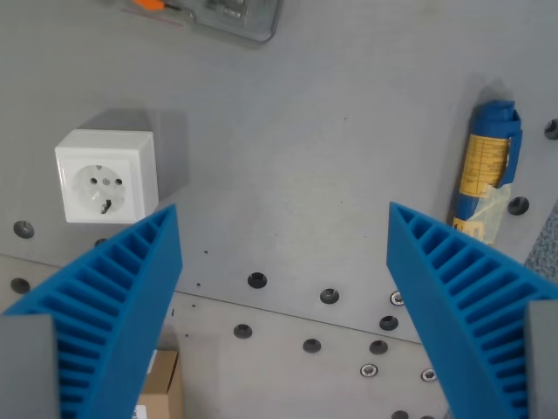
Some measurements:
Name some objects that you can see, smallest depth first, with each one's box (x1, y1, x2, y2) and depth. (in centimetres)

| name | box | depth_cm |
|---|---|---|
| white power socket | [55, 129, 159, 223] | 41.0 |
| blue yellow cylindrical tube | [453, 100, 522, 243] | 41.4 |
| cardboard box | [133, 351, 184, 419] | 47.1 |

